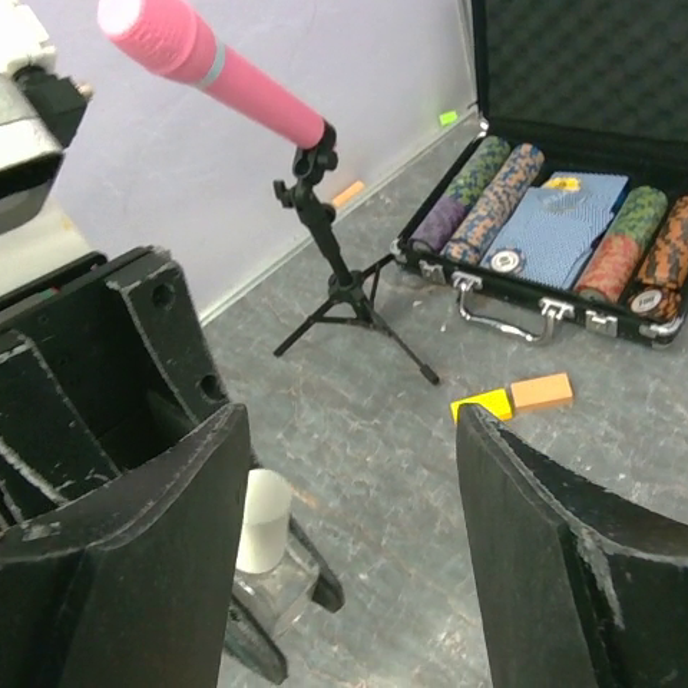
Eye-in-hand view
If the robot picked up the small tripod @ (314, 158), it would carry it to the pink microphone @ (158, 29) by moving it to the left in the frame.
In distance from the camera, the small tripod @ (314, 158) compared with the pink microphone @ (158, 29) is farther.
the on-screen vertical direction for getting the small tripod @ (314, 158) to the pink microphone @ (158, 29) is up
